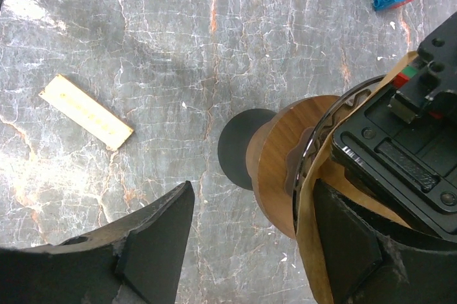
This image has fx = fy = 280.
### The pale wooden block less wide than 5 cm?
yes

